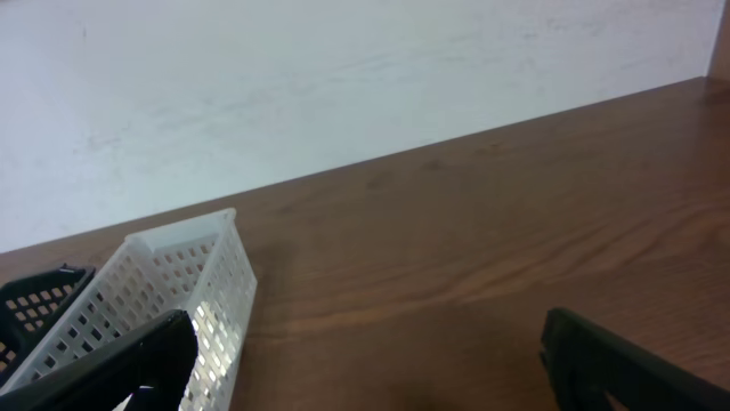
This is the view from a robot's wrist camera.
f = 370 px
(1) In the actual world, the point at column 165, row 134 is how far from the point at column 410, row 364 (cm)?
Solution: Approx. 51.9 cm.
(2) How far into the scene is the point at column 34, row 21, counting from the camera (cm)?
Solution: Approx. 49.5 cm.
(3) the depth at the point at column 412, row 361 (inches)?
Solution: Approx. 11.1 in.
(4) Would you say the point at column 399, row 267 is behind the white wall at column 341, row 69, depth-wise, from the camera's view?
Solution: No.
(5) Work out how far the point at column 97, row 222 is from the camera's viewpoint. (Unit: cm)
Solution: Approx. 66.0 cm.
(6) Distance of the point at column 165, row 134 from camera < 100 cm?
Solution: Yes.
